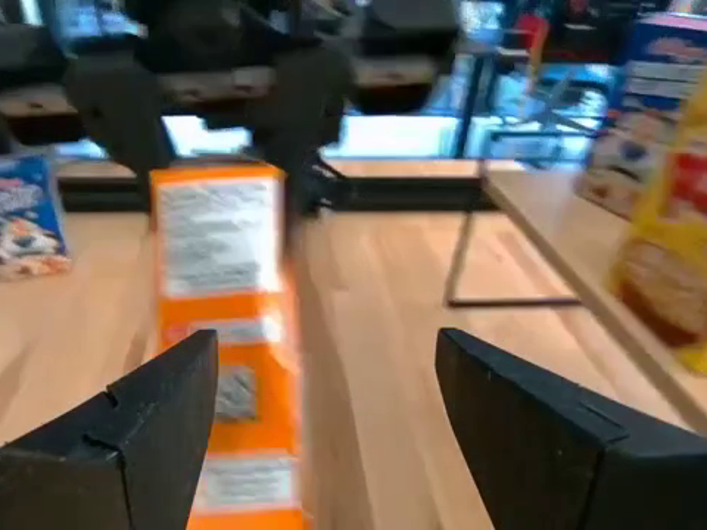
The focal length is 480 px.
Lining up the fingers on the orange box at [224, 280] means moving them 0.029 meters to the left and 0.003 meters up.
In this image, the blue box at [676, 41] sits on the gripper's right.
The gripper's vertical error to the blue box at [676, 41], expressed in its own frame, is 0.081 meters up.
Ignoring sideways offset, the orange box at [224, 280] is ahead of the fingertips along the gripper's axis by 0.033 meters.
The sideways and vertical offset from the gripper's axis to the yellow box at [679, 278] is 0.173 meters to the right and 0.028 meters down.
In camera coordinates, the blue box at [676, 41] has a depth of 0.283 meters.
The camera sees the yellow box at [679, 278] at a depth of 0.221 meters.
